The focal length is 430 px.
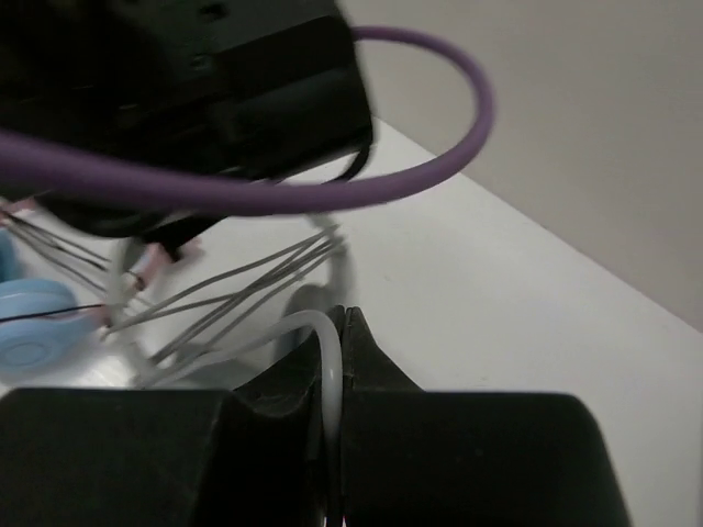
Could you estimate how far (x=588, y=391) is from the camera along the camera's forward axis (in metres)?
0.54

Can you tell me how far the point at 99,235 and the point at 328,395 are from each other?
0.12 m

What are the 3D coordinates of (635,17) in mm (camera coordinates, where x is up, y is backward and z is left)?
(248, -434, -279)

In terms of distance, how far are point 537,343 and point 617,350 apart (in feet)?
0.42

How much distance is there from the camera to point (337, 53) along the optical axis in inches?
5.32

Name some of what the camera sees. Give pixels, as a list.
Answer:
- cable (327, 354)

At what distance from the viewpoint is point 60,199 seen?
140 millimetres

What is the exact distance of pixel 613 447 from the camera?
513 mm

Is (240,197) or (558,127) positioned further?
(558,127)

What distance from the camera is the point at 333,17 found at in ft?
0.42

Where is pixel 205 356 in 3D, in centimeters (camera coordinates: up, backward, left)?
(-9.8, -44.1, 15.9)

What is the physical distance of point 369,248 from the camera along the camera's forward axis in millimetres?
561

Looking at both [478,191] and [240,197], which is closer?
[240,197]

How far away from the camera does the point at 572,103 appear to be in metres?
0.52

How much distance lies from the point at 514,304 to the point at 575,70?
11.62 inches

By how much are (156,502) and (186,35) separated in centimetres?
13.2

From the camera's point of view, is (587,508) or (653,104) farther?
(653,104)

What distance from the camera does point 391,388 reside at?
0.08 metres
